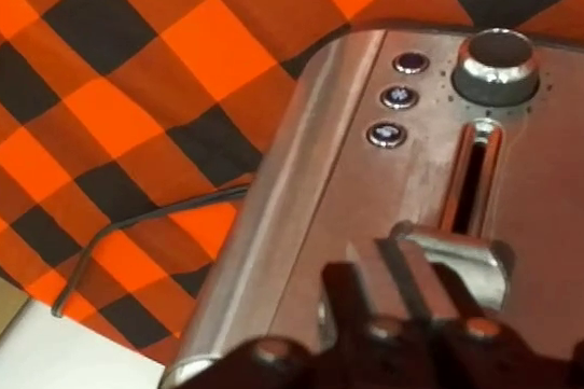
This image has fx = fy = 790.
Between the knob and the lever, the one that lies farther from the camera is the knob.
The knob measures 1.0 inches across.
The vector from the lever at column 480, row 266 to the knob at column 497, row 70 has a length of 3.2 inches.
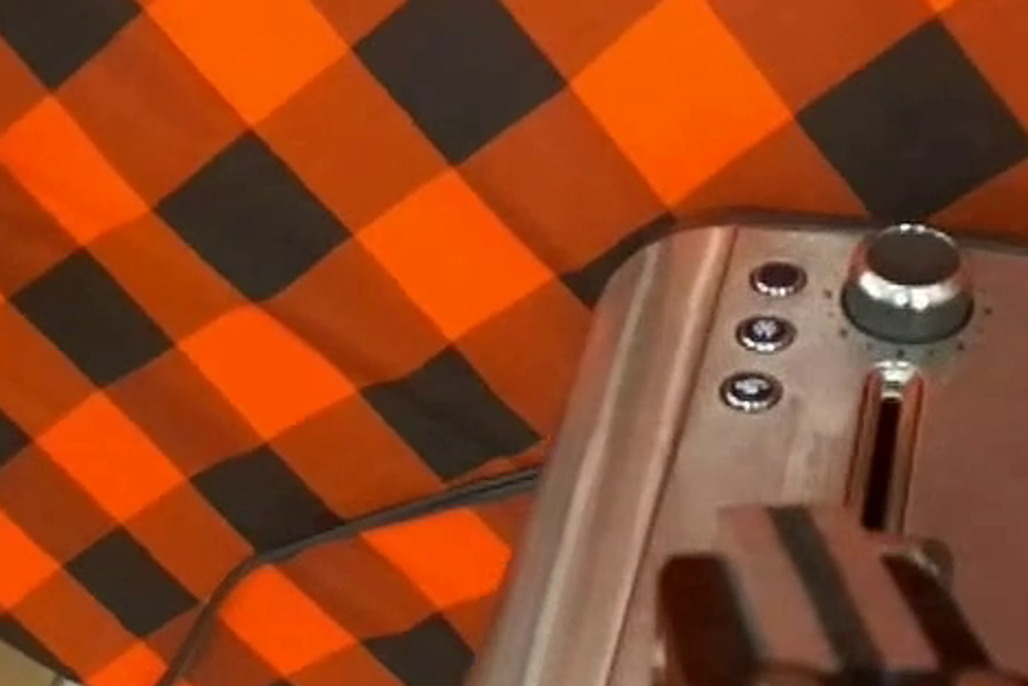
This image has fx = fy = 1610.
The dial measures 1.0 inches across.
